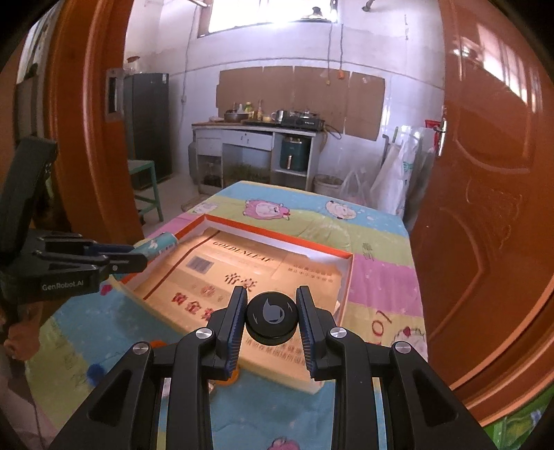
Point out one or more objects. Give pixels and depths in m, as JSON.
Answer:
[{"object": "round black cap", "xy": [271, 317], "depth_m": 0.107}, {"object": "kitchen counter", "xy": [256, 128], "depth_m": 1.569}]

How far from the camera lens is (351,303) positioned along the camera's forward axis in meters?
0.292

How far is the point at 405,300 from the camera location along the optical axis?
29.4 centimetres

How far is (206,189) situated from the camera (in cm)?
216.1

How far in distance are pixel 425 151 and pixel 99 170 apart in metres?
2.248

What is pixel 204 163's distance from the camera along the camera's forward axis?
2048mm

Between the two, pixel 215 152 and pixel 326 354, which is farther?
pixel 215 152

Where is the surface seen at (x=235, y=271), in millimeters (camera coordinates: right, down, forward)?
(-58, 53, 325)

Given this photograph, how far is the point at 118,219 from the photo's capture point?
1.069ft

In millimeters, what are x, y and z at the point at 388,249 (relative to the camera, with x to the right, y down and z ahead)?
(249, 28, 415)

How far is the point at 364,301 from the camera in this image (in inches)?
11.57

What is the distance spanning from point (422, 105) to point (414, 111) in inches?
4.56

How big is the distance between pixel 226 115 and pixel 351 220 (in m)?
1.761

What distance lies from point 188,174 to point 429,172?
9.250 ft

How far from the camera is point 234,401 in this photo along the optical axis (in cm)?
16.8

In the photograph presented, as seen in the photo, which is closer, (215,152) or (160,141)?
(215,152)

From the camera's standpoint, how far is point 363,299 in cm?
29.6
